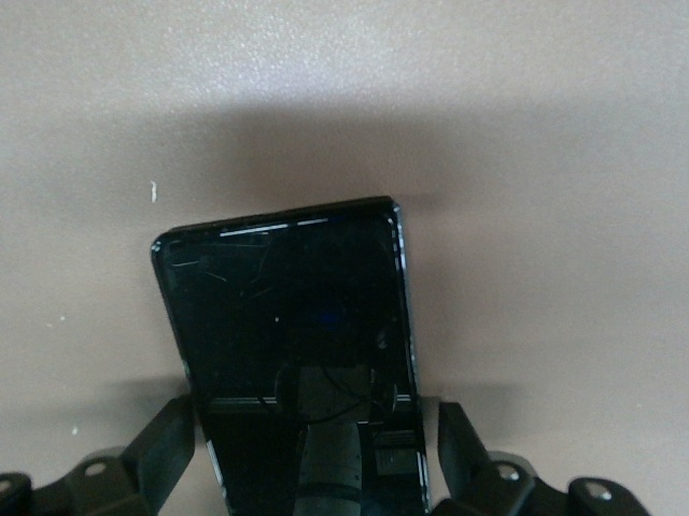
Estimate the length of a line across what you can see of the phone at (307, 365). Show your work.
Physical size ≈ 6.8 cm
Opposite edges: (188, 378), (413, 354)
Apparent size = √((413 − 188)² + (378 − 354)²) = 226 px
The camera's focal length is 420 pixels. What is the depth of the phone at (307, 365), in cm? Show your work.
Distance = focal length × physical size / apparent size = 420 × 6.8 / 226 = 12.6 cm
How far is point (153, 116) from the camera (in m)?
0.11
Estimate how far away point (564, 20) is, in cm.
10.8
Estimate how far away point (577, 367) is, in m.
0.14
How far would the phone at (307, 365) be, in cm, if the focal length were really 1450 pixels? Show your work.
Distance = focal length × physical size / apparent size = 1450 × 6.8 / 226 = 43.6 cm
